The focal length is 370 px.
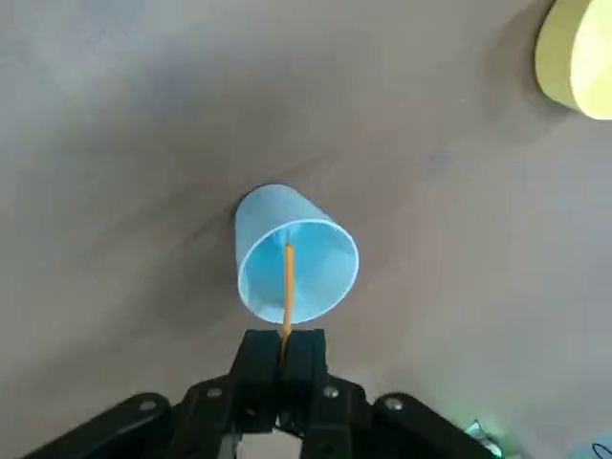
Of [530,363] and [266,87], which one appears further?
[530,363]

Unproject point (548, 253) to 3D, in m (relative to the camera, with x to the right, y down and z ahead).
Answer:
(0.277, 0.024, 0.424)

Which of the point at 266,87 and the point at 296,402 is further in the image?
the point at 266,87

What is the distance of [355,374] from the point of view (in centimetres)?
40.4

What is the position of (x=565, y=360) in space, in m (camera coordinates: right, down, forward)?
(0.379, 0.187, 0.540)

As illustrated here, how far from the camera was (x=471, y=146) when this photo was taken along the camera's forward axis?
0.328 meters

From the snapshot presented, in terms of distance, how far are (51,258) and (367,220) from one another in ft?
0.795

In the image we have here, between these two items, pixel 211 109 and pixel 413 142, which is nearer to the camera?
pixel 211 109

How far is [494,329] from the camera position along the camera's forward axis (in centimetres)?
45.2

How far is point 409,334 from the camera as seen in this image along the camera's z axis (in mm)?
405

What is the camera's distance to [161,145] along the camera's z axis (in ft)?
0.809

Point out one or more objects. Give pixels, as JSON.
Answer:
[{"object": "gray cup brush", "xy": [287, 287]}]

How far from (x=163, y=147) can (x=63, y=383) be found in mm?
212

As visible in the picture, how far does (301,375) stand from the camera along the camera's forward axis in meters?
0.115

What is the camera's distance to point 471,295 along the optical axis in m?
0.411

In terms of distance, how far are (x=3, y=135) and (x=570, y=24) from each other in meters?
0.387

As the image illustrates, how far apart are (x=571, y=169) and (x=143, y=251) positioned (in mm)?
416

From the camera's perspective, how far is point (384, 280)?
361 millimetres
